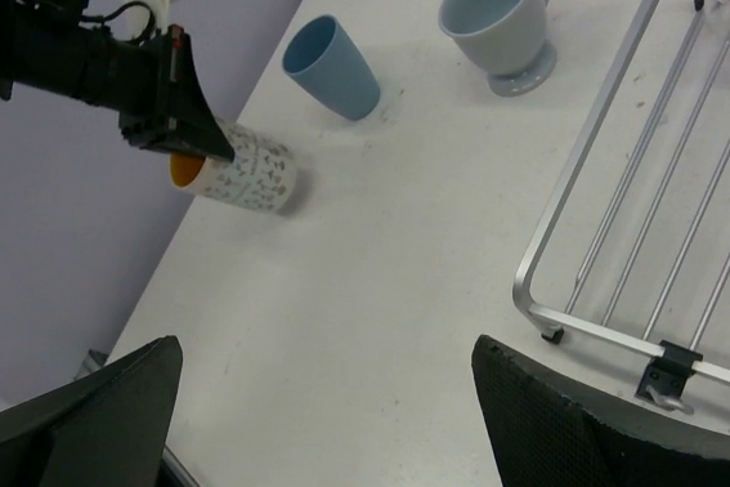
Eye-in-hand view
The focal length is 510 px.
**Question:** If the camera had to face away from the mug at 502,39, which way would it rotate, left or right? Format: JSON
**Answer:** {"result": "left"}

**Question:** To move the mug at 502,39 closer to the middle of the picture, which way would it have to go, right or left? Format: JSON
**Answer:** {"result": "left"}

